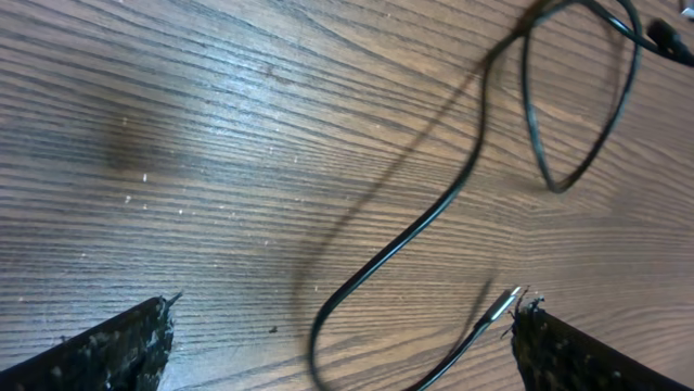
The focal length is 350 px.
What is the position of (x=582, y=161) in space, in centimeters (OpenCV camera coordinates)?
(18.9, -2.8, 28.1)

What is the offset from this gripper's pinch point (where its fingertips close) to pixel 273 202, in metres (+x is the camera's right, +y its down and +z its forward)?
(-0.035, -0.031, 0.075)

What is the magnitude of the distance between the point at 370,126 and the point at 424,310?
12.4 cm

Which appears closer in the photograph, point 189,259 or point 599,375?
point 599,375

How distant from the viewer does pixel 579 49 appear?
255 mm

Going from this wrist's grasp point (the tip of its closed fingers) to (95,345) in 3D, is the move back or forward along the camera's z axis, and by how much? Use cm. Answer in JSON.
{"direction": "back", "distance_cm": 2.8}

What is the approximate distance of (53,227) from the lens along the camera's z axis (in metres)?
0.133

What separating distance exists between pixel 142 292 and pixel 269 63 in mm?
115

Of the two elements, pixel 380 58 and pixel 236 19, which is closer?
pixel 236 19

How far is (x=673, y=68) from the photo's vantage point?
321mm

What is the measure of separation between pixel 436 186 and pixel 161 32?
6.31 inches

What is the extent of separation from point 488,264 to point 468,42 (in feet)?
0.485

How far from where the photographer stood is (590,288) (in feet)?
1.049

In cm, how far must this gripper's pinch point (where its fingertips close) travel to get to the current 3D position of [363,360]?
13.4

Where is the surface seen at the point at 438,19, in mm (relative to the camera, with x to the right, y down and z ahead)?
(50, -99, 195)

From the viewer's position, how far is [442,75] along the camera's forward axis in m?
0.203

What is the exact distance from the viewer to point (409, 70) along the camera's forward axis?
192 mm

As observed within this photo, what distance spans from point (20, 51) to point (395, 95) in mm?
155

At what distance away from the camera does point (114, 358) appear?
0.072 meters

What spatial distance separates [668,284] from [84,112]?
0.549 m

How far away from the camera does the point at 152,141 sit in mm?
143

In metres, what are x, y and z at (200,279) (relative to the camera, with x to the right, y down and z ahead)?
(-0.068, 0.038, 0.160)

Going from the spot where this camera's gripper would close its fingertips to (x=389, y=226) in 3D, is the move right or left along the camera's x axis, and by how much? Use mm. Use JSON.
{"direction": "right", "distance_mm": 25}

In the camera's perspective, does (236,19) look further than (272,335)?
No

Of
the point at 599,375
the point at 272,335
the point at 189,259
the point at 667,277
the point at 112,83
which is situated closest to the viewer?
the point at 599,375

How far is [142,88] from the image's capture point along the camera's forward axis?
138 millimetres

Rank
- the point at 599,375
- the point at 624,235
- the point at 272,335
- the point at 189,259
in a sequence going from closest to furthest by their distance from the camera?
the point at 599,375
the point at 189,259
the point at 272,335
the point at 624,235
